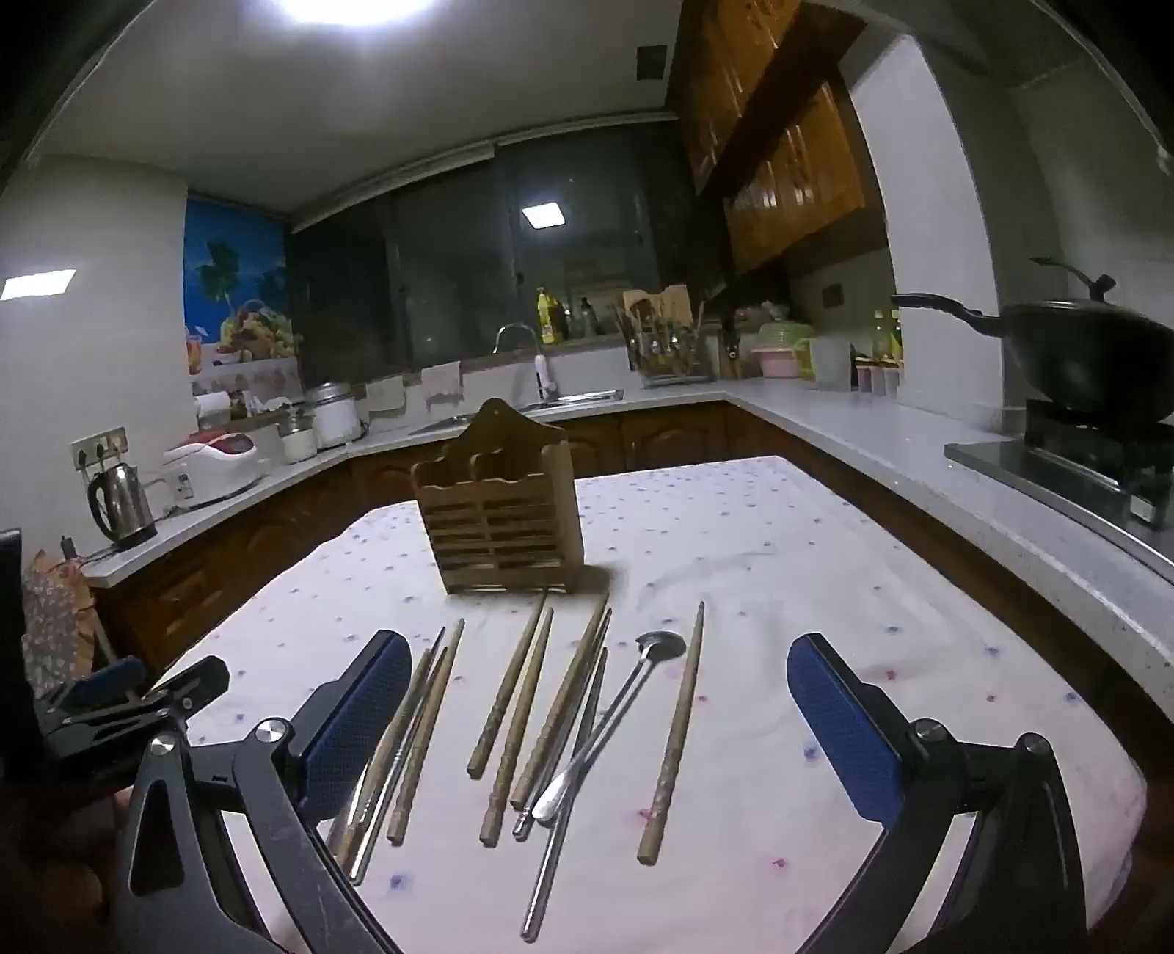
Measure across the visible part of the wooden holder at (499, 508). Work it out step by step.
Real size ≈ 18.7 cm
Opposite edges: (482, 405), (508, 588)
Size in the image = √((508 - 482)² + (588 - 405)²) = 185 px
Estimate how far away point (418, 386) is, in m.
2.006
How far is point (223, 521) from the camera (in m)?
0.928
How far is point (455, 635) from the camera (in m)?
0.368
